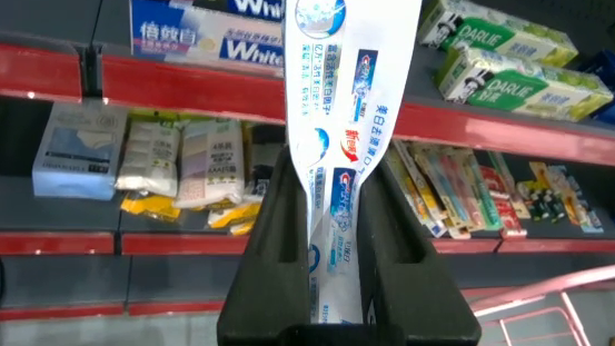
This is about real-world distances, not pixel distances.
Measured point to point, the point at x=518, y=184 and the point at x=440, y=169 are 32.6 cm apart.
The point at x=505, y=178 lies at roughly 103.8 cm from the camera.
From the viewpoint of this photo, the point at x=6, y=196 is 55.9 cm away.
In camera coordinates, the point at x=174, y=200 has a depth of 63.1 cm.
